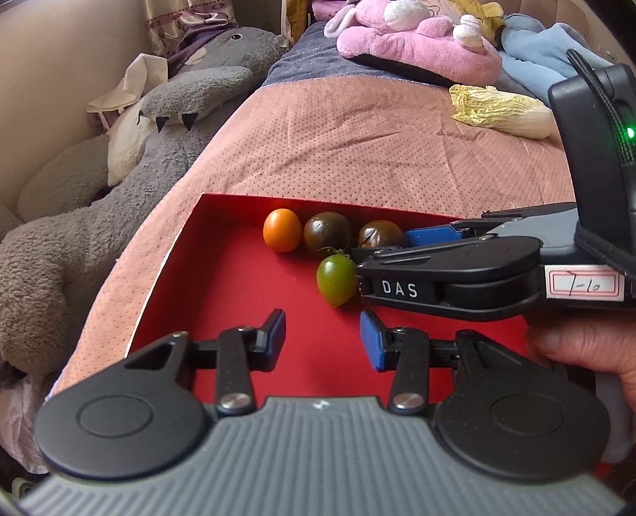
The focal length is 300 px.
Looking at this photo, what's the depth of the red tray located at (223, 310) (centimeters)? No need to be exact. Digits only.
20
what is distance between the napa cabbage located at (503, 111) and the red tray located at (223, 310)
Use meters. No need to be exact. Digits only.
0.50
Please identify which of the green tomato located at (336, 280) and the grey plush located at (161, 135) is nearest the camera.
green tomato
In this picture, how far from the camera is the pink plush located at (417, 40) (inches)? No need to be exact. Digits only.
18
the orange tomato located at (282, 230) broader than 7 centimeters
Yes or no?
No.
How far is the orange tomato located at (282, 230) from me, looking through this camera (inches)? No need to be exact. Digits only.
8
